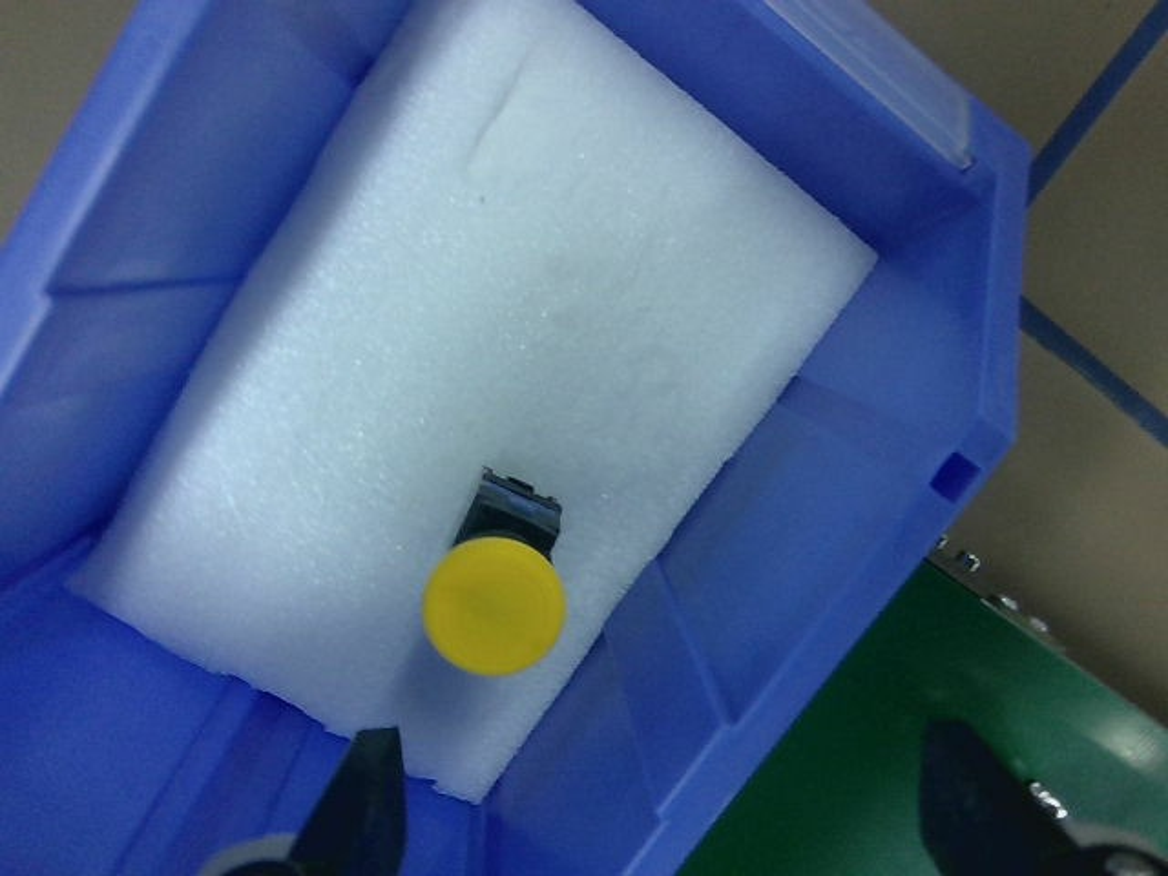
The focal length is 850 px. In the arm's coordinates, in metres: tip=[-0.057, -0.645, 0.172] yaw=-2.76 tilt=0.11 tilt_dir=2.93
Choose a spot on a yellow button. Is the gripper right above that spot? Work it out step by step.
Yellow button: pixel (493, 606)
Where the gripper would land: (588, 533)
Gap right in the picture ≈ -0.032 m
Gap up in the picture ≈ 0.004 m
Picture right, in the arm's axes = (cos(yaw), sin(yaw)) = (cos(-2.76), sin(-2.76)) = (-0.928, -0.372)
Picture up, in the arm's axes = (-sin(yaw), cos(yaw)) = (0.372, -0.928)
Move = gap right × picture right + gap up × picture up = -0.032 × (-0.928, -0.372) + 0.004 × (0.372, -0.928) = (0.031, 0.008) m
Goal = tip + move = (-0.057, -0.645) + (0.031, 0.008) = (-0.026, -0.637) m
Distance to move = √(0.031² + 0.008²) = 0.032 m
Lined up (within 0.02 m)? 0.032 ≥ 0.02, so no
